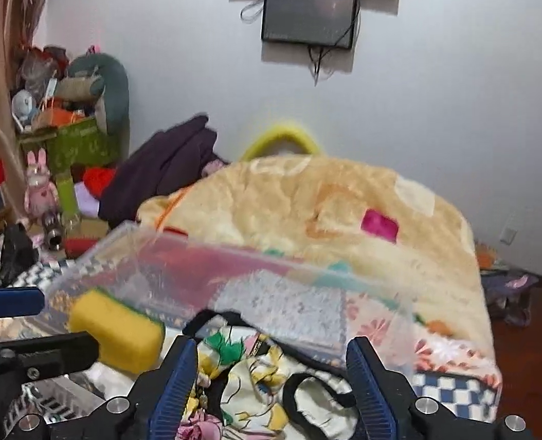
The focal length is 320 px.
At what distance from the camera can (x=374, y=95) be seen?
132.4 cm

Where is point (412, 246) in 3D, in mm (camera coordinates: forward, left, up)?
(632, -301, -50)

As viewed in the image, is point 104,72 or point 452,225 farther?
point 104,72

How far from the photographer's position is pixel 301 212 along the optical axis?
2.327 feet

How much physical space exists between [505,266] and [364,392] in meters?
1.498

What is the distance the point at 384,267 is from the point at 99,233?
825mm

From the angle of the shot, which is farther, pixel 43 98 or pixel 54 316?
pixel 43 98

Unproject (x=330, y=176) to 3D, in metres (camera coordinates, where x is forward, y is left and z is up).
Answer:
(0.749, -0.142, 0.106)

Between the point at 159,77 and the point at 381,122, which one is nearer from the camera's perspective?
the point at 381,122

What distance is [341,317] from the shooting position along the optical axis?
24.4 centimetres

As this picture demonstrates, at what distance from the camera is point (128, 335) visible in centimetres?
16.5

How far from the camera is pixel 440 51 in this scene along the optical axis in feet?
3.732

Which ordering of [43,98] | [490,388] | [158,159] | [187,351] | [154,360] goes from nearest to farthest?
[187,351], [154,360], [490,388], [158,159], [43,98]

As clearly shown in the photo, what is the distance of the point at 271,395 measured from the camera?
15.5cm

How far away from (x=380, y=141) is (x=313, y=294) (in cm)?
133.5

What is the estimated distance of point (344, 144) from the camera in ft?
4.806

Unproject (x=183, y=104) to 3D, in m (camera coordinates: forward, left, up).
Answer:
(1.556, 0.450, 0.617)

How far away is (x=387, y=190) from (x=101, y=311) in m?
0.682

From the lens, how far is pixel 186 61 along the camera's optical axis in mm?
1445

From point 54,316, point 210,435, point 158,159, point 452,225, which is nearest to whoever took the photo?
point 210,435

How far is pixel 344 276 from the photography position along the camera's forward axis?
0.231 m

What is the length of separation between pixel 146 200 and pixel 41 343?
723 millimetres

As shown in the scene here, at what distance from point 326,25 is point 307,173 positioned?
33.37 inches
